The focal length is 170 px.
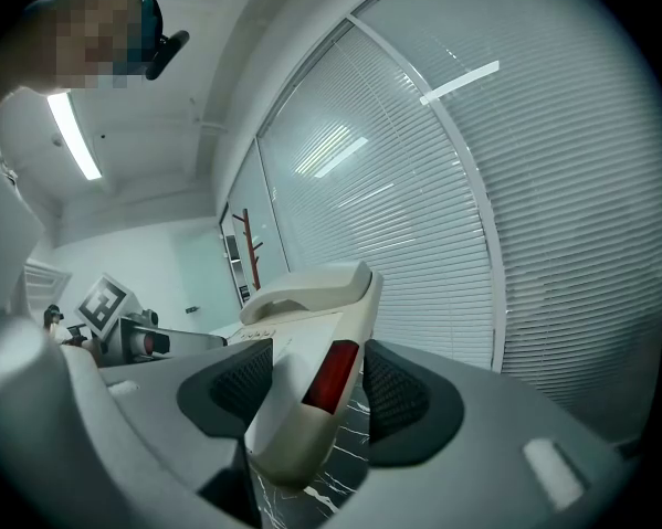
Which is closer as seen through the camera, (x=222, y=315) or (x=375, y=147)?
(x=375, y=147)

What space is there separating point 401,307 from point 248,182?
161.4cm

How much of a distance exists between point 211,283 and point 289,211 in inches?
88.63

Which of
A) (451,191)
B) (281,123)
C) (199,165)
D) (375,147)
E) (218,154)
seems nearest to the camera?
(451,191)

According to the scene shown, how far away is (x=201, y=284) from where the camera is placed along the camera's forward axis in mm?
2266

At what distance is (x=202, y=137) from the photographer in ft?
5.67

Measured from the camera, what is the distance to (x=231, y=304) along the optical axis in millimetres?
2524

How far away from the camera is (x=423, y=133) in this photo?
1.435 ft

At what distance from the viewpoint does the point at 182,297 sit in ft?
6.72

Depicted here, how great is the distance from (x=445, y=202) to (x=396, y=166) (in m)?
0.22

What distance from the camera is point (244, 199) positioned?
1503mm

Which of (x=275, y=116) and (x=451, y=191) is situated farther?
(x=275, y=116)

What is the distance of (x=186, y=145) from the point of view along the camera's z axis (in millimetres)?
1659

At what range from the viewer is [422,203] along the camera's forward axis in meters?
0.51

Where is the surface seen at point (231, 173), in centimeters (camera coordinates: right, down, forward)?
(-117.2, -108.2, 165.2)

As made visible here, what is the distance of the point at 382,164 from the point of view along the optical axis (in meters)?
0.57

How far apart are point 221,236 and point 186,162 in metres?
1.45

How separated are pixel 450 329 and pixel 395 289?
257 mm

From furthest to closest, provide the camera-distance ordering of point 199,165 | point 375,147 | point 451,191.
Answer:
point 199,165, point 375,147, point 451,191

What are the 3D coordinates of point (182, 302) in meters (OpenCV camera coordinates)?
(-2.299, 0.594, 2.037)

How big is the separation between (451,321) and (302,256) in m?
0.83

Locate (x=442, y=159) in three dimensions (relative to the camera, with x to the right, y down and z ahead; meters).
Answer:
(0.359, -0.332, 0.428)
